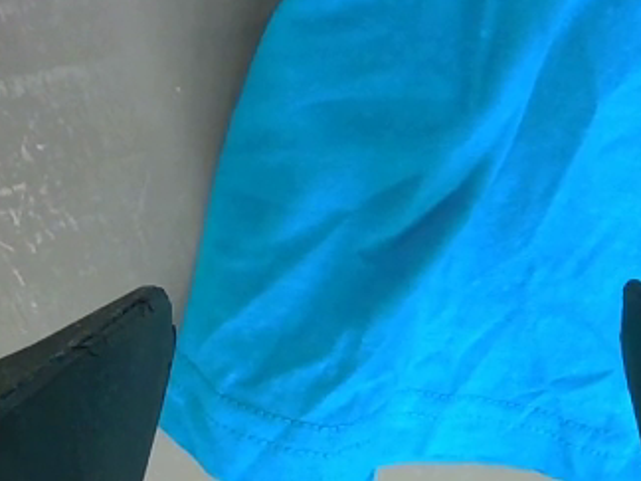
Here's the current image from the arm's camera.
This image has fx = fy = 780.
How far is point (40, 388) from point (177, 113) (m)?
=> 0.097 m
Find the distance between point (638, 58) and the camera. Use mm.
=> 172 mm
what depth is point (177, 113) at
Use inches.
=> 7.2 in
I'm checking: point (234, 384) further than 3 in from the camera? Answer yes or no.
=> yes
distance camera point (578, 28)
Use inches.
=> 6.7 in
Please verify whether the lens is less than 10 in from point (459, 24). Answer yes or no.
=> yes
